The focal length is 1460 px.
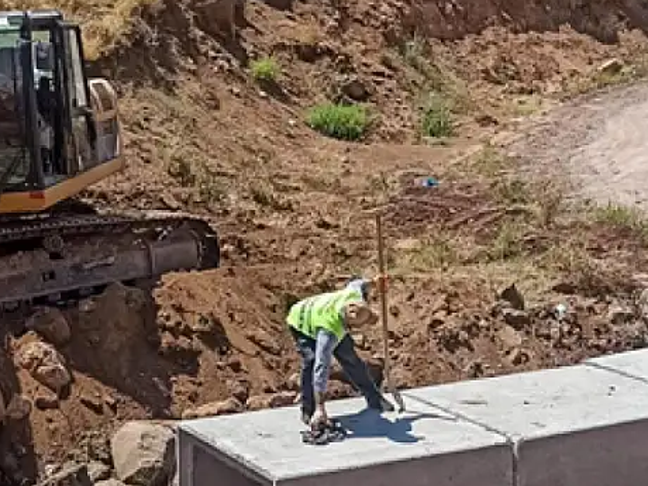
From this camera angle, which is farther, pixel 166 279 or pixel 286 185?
pixel 286 185

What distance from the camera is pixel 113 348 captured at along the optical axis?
1333 centimetres

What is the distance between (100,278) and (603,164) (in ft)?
33.6

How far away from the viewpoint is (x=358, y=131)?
23.8 metres

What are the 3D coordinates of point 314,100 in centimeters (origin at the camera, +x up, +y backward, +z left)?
(239, -2464, 15)

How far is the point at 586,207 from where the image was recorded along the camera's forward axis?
63.1 ft

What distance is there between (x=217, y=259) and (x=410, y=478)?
6772 mm

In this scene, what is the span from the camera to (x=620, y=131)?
24.3 meters

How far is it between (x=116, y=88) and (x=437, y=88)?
7.41m

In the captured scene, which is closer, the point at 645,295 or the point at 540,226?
the point at 645,295

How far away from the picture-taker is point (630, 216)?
1842 centimetres

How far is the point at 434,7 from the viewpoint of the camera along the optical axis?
2882 centimetres

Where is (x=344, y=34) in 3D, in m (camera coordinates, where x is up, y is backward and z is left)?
(3.84, -26.92, -0.37)

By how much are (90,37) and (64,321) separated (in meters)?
9.43

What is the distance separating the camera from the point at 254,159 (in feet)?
70.0

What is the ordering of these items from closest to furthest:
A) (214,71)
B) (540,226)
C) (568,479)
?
(568,479)
(540,226)
(214,71)

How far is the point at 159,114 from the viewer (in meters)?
21.1

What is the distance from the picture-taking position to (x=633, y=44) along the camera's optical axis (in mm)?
31424

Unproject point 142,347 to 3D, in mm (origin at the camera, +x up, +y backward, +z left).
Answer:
(-940, -13520, 1630)

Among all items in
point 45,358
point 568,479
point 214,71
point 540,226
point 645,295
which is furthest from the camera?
point 214,71

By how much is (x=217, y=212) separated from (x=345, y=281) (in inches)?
114

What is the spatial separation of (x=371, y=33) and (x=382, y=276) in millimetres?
17219

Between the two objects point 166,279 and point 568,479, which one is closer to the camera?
point 568,479
